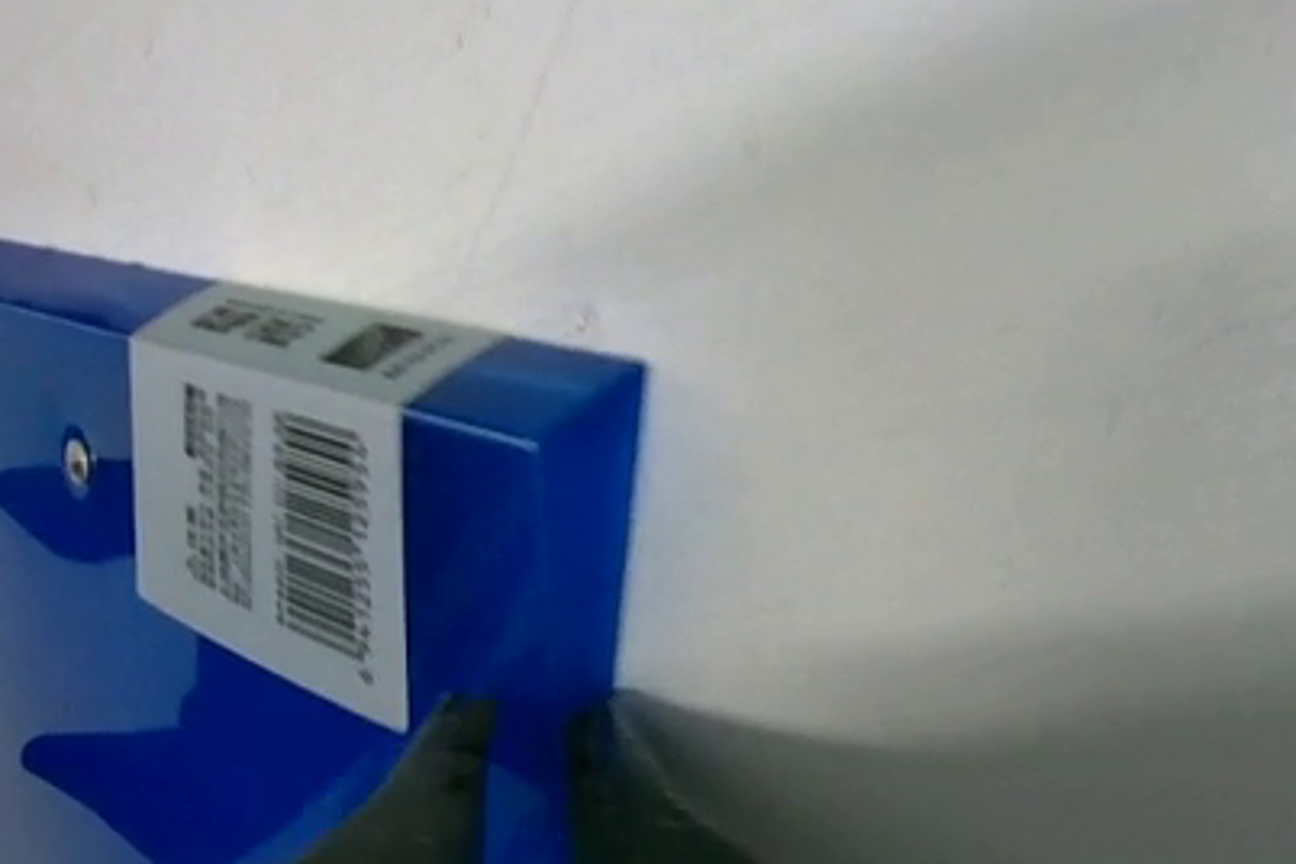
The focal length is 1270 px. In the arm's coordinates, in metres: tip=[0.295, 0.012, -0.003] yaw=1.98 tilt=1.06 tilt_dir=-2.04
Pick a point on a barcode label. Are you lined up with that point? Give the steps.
Barcode label: pixel (301, 504)
Where the gripper would land, going straight down: (520, 726)
Offset right in the image ≈ -0.035 m
Offset up in the image ≈ 0.024 m
Image right, in the arm's axes = (cos(yaw), sin(yaw)) = (cos(1.98), sin(1.98)) = (-0.398, 0.917)
Image up, in the arm's axes = (-sin(yaw), cos(yaw)) = (-0.917, -0.398)
Move = offset right × image right + offset up × image up = -0.035 × (-0.398, 0.917) + 0.024 × (-0.917, -0.398) = (-0.008, -0.042) m
Goal = tip + move = (0.295, 0.012) + (-0.008, -0.042) = (0.287, -0.030) m
Distance to move = √((-0.008)² + (-0.042)²) = 0.043 m
Lined up (within 0.02 m)? 0.043 ≥ 0.02, so no
